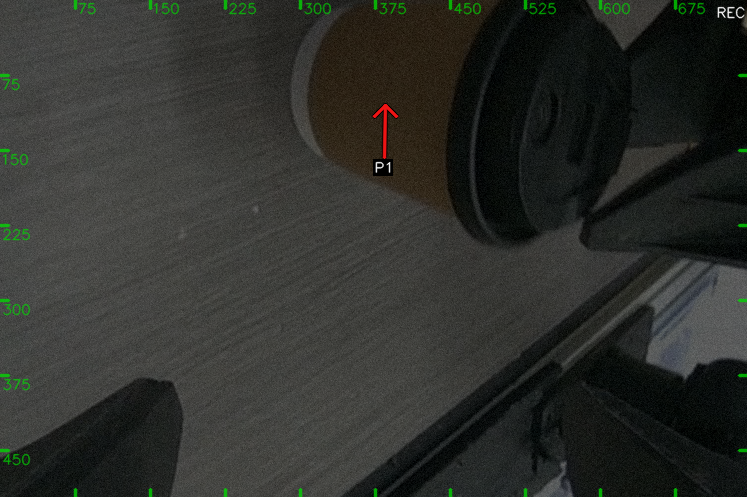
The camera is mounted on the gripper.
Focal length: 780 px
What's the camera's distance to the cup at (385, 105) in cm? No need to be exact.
26 centimetres
